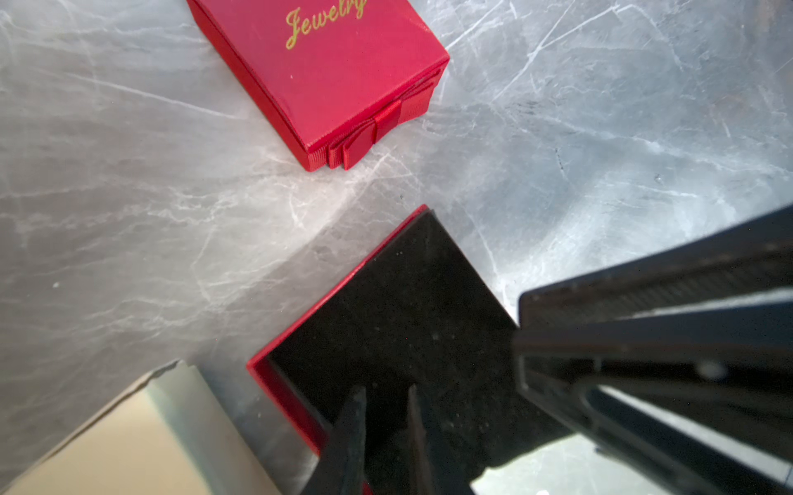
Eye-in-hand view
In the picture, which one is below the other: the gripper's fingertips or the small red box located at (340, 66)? the gripper's fingertips
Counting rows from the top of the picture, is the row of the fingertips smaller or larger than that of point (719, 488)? smaller
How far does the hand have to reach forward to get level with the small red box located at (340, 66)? about 3in
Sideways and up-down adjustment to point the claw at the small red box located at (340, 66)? left: 1in, then up: 4in
